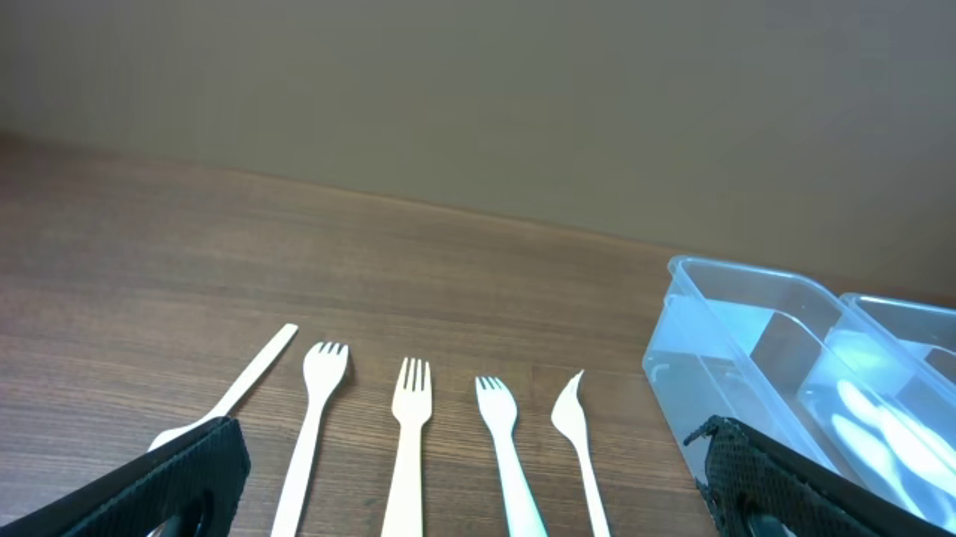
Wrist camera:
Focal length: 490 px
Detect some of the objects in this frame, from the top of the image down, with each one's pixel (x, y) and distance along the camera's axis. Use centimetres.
1. clear plastic bin: [926, 333], 38.7 cm
2. clear plastic bin: [776, 352], 40.3 cm
3. white plastic fork: [263, 360], 33.4 cm
4. white plastic fork: [324, 366], 32.4 cm
5. white plastic fork: [413, 396], 33.0 cm
6. white plastic fork: [498, 407], 33.1 cm
7. white plastic fork: [568, 416], 34.1 cm

